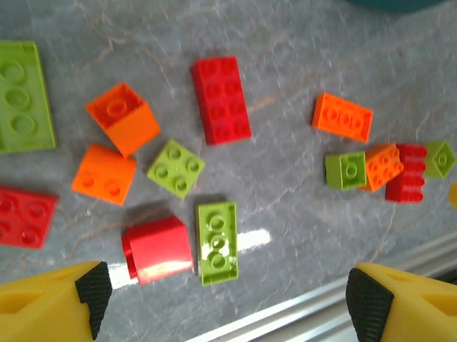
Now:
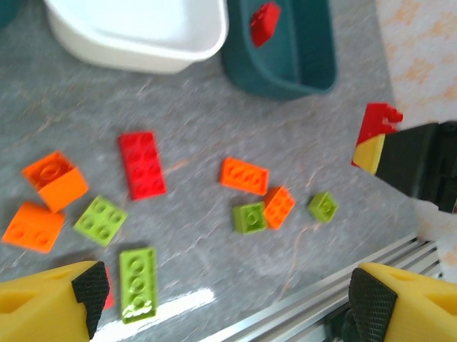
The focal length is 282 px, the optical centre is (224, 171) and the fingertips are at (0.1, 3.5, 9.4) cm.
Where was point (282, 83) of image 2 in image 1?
out of view
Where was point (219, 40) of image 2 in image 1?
out of view
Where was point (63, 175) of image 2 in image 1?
[132, 113]
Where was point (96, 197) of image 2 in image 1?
[169, 140]
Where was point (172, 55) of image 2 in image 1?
out of view
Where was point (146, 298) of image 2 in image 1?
[226, 257]
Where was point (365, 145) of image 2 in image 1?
out of view
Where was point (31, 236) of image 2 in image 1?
[101, 184]
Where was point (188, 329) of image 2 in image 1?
[268, 290]
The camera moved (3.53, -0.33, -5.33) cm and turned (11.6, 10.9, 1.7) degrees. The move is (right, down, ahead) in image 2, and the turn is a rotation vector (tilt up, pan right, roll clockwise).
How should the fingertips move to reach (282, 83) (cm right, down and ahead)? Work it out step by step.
Match in image 1: out of view, so can't triangulate
Depth by eye ~ 31.8 cm
Right of the camera = (x - centre x) * depth / focal length = (282 - 224) * 31.8 / 282 = 6.5 cm
Down from the camera = (y - centre y) * depth / focal length = (83 - 171) * 31.8 / 282 = -9.9 cm
Offset = (right, down, depth) - fingertips = (6.5, -9.9, 31.8) - (0.1, 3.5, 9.4) = (6.4, -13.4, 22.4) cm
Between the fingers? no
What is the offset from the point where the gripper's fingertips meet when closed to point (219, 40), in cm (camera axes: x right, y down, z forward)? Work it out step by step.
Match in image 1: out of view, so can't triangulate
Depth by eye ~ 27.8 cm
Right of the camera ~ -0.5 cm
Down from the camera ~ -13.1 cm
Offset = (right, down, depth) - fingertips = (-0.5, -13.1, 27.8) - (0.1, 3.5, 9.4) = (-0.6, -16.6, 18.4) cm
Between the fingers? no
